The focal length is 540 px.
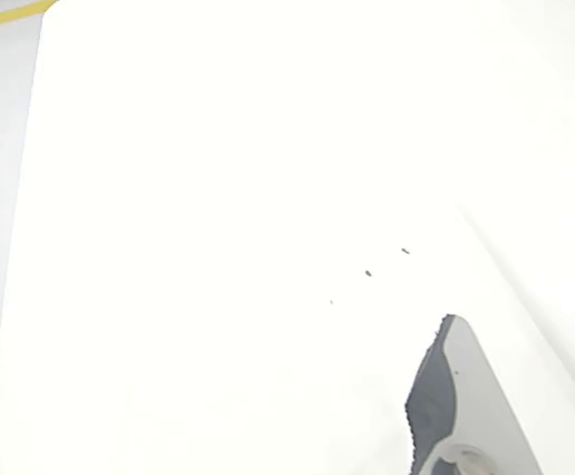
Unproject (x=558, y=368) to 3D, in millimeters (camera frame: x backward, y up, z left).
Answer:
(-247, -57, -116)

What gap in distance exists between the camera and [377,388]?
0.805ft

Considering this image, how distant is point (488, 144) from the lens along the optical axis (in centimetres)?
33.0

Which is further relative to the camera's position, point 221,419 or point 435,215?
point 435,215

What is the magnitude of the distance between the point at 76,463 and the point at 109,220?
0.481 ft

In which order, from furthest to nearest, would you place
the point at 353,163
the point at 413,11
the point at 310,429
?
the point at 413,11, the point at 353,163, the point at 310,429

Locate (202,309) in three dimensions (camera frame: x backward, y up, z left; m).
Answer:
(-0.275, -0.037, 0.044)

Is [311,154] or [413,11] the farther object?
[413,11]

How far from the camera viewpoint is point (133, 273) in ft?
0.957

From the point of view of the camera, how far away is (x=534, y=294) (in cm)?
26.9

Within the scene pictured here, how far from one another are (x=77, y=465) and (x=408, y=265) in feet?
0.622

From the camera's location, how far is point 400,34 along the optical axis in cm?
39.9

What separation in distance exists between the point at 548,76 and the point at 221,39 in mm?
219

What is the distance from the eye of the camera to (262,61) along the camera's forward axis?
0.394 m

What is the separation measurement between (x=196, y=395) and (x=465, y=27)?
308mm

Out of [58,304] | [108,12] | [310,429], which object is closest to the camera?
[310,429]

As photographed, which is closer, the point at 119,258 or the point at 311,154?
the point at 119,258

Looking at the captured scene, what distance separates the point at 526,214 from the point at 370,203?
0.077 meters

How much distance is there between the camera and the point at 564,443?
0.747ft

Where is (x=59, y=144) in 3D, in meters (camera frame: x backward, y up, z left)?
(-0.361, 0.067, 0.159)

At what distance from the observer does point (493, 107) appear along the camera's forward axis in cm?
34.7

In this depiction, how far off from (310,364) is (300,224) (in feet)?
0.273

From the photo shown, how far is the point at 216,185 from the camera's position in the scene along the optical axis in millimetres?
326
